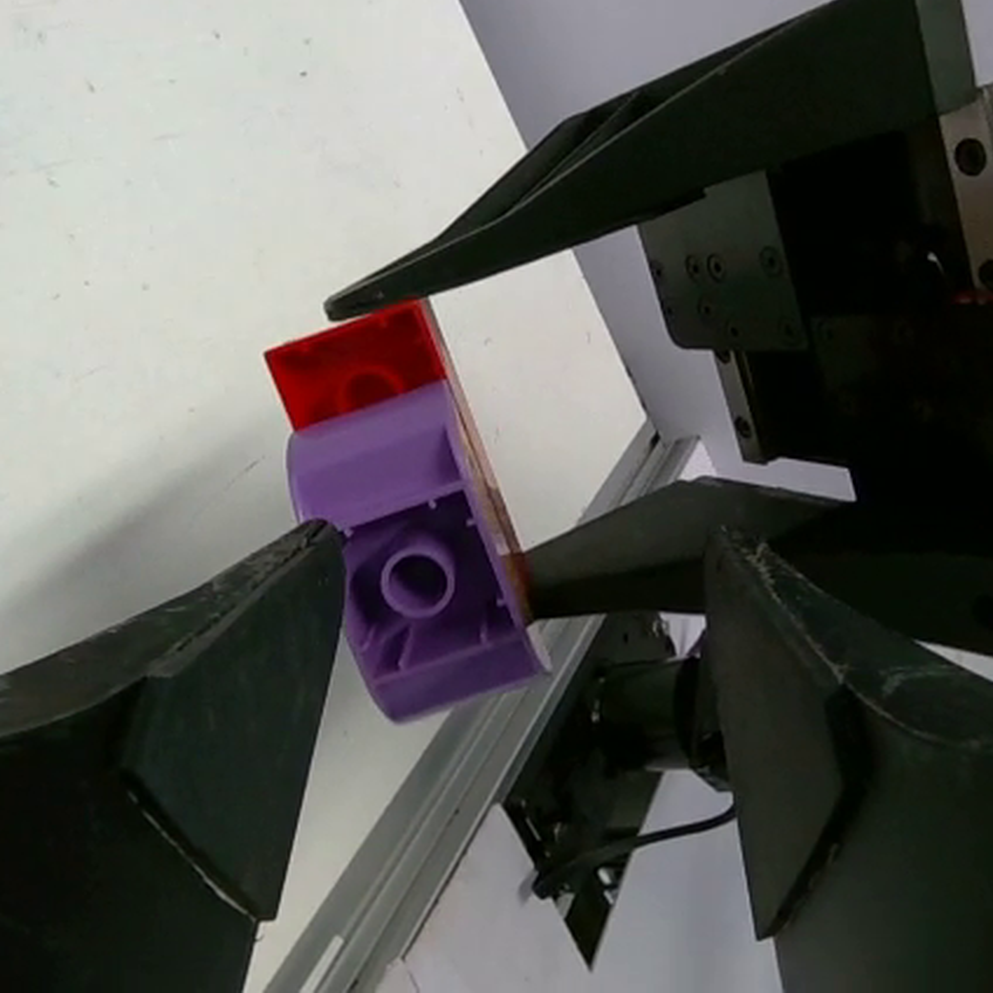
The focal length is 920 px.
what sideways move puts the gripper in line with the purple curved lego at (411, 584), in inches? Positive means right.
-0.8
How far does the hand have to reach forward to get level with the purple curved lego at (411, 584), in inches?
0.2
